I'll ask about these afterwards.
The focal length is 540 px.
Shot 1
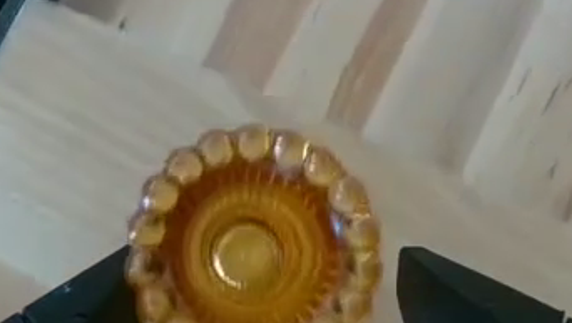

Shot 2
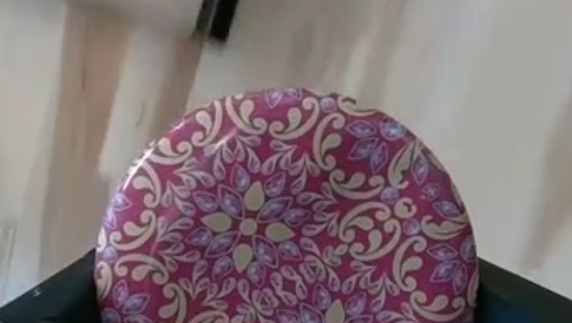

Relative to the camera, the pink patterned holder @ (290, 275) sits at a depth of 8.3 centimeters.
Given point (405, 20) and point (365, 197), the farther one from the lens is point (405, 20).
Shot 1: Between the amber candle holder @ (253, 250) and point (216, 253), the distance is 0.6 centimeters.
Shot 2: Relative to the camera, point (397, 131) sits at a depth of 8.4 centimeters.
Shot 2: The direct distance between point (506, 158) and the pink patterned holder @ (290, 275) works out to 21.5 centimeters.
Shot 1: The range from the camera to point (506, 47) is 23.4 centimeters.
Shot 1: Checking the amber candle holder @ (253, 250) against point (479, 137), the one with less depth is the amber candle holder @ (253, 250).
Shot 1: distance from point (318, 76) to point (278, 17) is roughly 3.0 centimeters
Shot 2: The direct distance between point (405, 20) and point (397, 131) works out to 20.4 centimeters.
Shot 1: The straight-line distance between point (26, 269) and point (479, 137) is 17.4 centimeters.
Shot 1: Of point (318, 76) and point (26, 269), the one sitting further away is point (318, 76).
